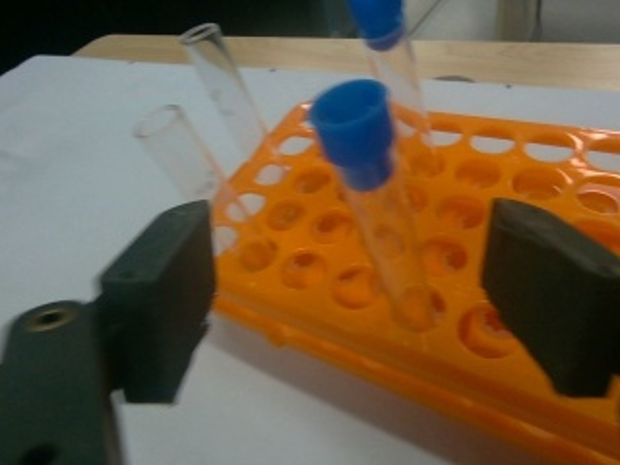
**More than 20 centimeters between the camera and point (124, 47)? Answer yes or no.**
Yes.

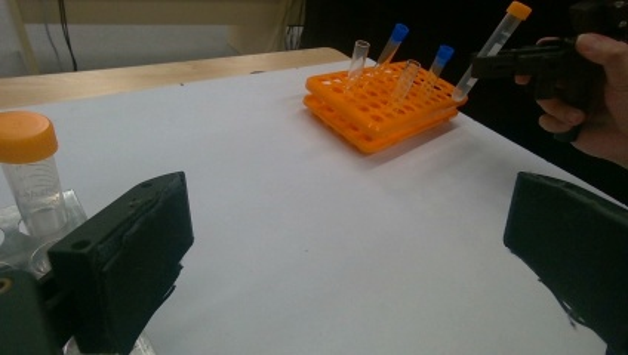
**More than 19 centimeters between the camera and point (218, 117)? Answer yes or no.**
Yes.

